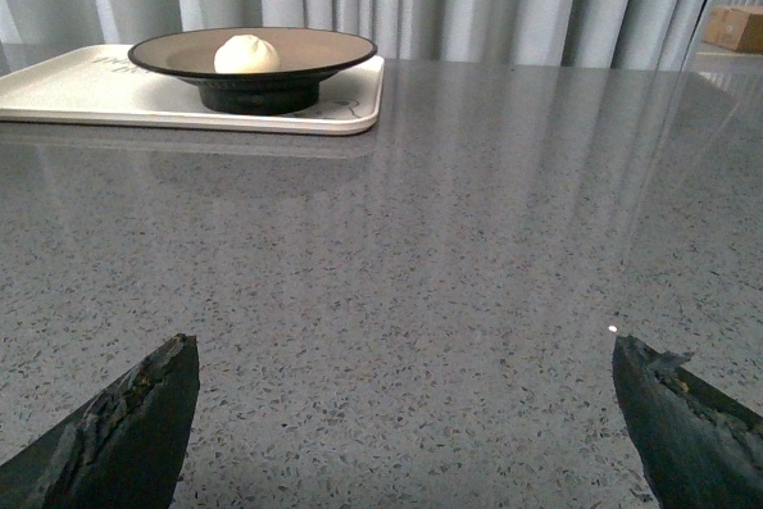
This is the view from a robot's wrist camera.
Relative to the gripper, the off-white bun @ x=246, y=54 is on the left.
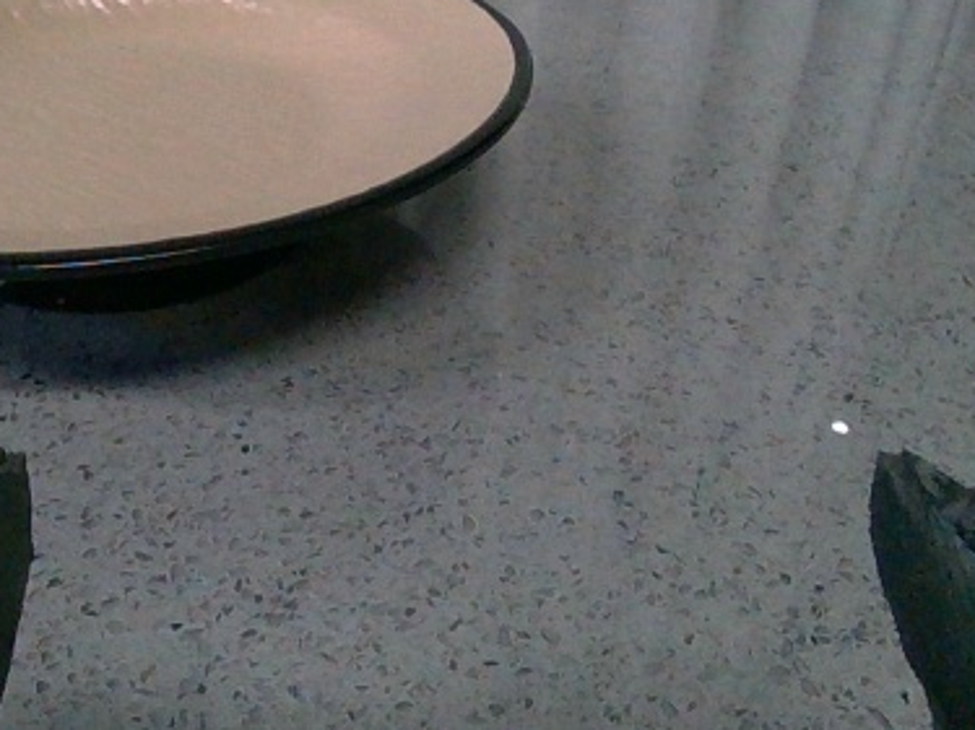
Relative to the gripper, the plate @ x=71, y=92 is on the left.
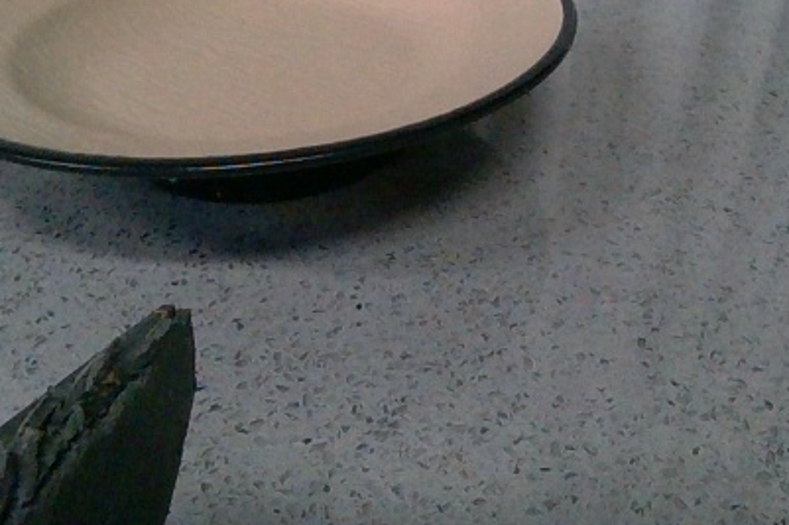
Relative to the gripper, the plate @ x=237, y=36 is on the left.
